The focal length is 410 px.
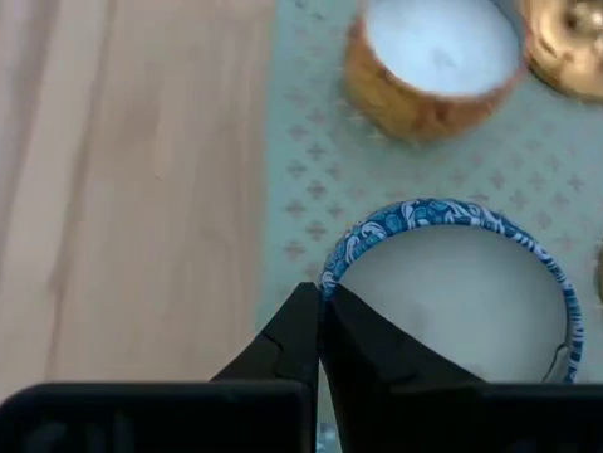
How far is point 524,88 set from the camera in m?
0.18

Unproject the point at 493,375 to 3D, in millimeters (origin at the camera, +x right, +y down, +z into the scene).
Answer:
(47, 37, 104)

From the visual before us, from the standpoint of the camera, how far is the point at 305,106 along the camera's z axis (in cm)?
16.8

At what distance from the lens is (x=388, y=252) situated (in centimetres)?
10.9

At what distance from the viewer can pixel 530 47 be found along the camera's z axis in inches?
7.04

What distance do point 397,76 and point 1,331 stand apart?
0.29 metres

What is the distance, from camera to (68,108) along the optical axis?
1.008 feet

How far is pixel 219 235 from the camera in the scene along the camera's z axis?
0.29m

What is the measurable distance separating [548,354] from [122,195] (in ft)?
0.90

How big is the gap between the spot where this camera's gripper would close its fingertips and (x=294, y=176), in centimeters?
6.3

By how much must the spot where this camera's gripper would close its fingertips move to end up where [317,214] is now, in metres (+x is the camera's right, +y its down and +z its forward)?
(0.002, -0.024, 0.046)

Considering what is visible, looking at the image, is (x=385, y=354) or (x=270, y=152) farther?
(x=270, y=152)

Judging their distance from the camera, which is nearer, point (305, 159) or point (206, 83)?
point (305, 159)

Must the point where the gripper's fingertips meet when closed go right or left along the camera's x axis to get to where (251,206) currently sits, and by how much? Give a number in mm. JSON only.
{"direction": "left", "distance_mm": 40}

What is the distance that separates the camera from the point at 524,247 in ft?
0.34

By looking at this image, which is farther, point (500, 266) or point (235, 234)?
point (235, 234)

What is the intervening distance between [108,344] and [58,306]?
4.4 centimetres

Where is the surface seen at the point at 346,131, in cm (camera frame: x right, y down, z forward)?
(1.8, -3.8, 16.7)

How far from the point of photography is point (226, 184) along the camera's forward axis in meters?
0.30

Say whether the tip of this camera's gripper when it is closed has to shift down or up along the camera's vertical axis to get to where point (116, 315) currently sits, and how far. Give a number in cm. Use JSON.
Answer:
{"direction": "down", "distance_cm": 4.1}

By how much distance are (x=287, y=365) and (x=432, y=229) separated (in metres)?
0.06

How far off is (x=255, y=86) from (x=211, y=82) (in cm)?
3.5

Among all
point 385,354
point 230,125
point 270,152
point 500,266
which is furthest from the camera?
point 230,125

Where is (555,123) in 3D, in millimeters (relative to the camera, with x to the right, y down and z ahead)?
(106, -43, 175)

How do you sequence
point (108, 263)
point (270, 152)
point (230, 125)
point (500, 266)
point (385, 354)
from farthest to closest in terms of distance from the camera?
point (230, 125) > point (108, 263) > point (270, 152) > point (500, 266) > point (385, 354)

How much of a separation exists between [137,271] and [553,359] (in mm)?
248

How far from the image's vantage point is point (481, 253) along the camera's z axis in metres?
0.11
